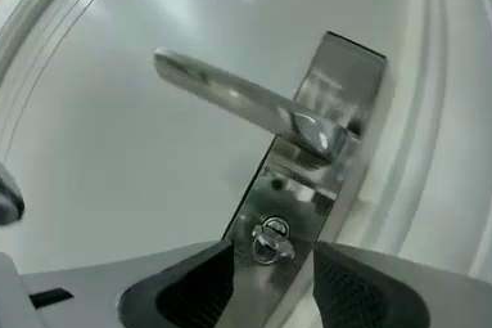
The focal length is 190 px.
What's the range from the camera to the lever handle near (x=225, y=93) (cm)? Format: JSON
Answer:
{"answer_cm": 10.4}
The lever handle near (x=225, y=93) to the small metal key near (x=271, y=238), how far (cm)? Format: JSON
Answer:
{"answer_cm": 11.0}
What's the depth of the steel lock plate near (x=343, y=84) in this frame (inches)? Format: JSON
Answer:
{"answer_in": 6.7}
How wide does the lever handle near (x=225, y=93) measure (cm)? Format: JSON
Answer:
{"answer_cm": 2.0}
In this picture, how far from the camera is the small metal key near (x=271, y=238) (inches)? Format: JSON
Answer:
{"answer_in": 5.6}
